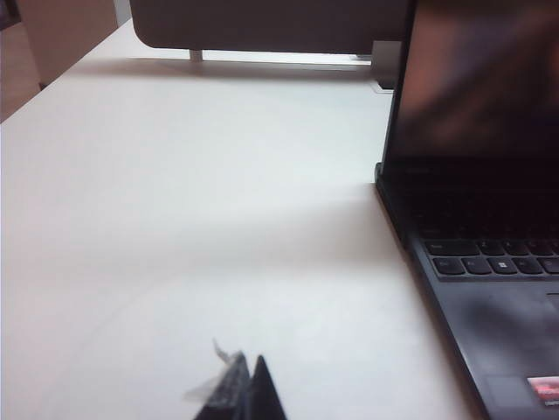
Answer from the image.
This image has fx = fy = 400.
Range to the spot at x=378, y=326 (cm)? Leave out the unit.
26.1
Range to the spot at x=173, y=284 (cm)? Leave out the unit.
28.6
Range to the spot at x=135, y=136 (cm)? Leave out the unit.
48.1
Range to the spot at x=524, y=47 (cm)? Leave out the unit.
33.0
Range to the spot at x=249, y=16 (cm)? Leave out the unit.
68.9
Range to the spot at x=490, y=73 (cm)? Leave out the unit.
33.9
